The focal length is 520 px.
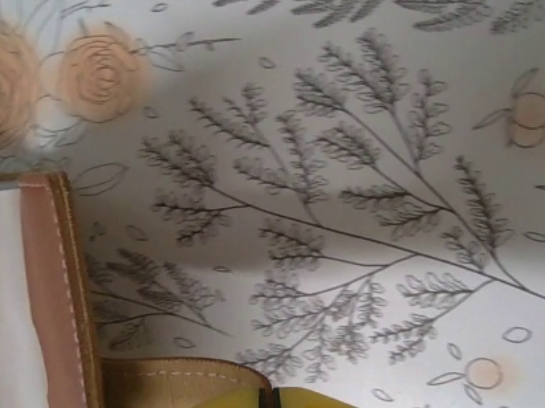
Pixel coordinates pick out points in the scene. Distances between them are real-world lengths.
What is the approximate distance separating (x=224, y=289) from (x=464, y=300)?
6.7 centimetres

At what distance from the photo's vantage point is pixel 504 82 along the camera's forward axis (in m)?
0.129

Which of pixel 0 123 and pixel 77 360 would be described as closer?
pixel 77 360

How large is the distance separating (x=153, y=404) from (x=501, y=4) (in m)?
0.135

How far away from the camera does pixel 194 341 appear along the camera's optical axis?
158mm

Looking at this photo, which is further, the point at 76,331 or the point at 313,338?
the point at 313,338

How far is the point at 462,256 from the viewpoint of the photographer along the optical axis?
5.37 inches

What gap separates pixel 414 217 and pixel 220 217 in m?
0.054

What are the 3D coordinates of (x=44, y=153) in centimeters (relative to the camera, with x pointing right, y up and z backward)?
(-7.3, 1.6, -16.4)

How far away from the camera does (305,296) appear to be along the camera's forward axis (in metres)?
0.148

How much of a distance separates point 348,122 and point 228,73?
36 mm

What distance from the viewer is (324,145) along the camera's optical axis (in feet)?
0.466

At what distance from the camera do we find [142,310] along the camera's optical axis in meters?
0.162

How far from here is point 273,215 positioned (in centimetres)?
14.8

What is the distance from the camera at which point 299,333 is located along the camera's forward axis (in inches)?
5.90

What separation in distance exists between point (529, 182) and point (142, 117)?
10.8cm

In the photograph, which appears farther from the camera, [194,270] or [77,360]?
[194,270]

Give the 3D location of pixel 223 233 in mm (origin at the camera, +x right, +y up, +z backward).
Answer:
(-14, -9, -152)

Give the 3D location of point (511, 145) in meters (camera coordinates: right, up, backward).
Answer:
(0.060, 0.015, -0.131)

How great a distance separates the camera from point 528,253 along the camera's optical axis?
0.132 metres

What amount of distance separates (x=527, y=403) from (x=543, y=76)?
8.5cm
